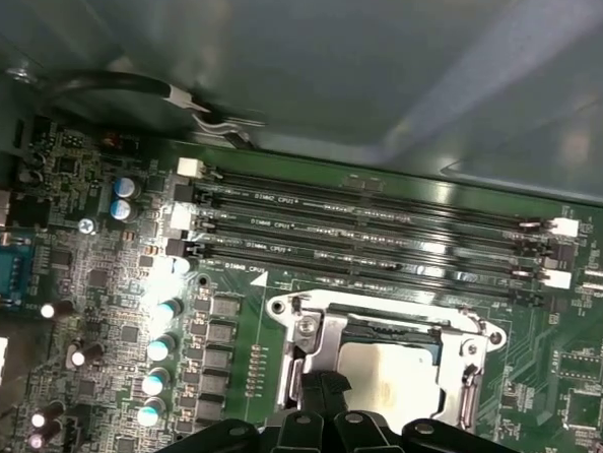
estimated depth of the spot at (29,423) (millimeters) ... 159
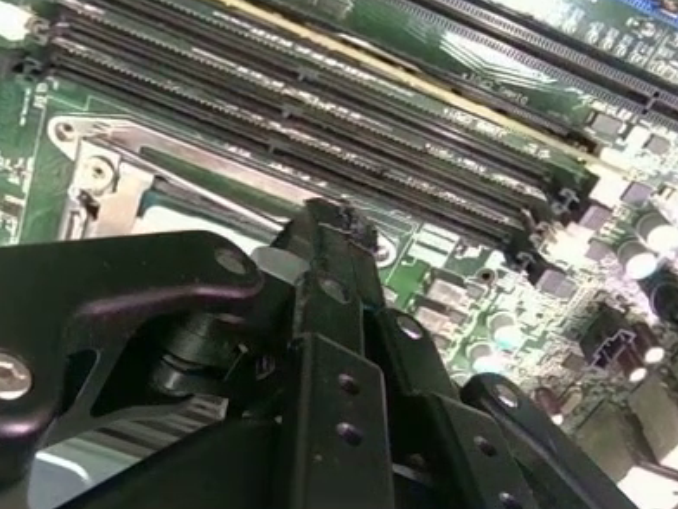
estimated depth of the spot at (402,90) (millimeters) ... 175
